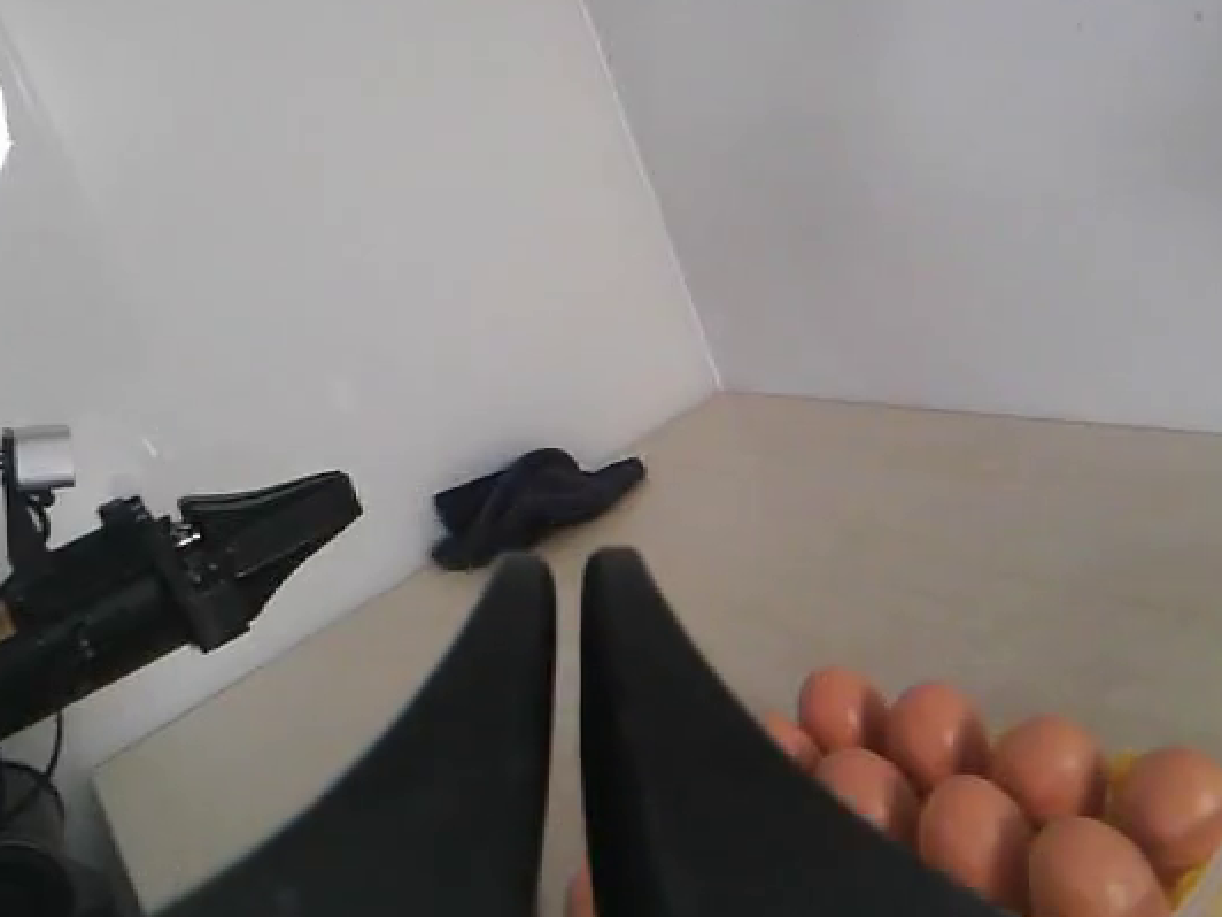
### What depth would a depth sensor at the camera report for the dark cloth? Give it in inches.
40.5

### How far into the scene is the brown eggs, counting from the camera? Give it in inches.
17.8

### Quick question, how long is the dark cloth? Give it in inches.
7.6

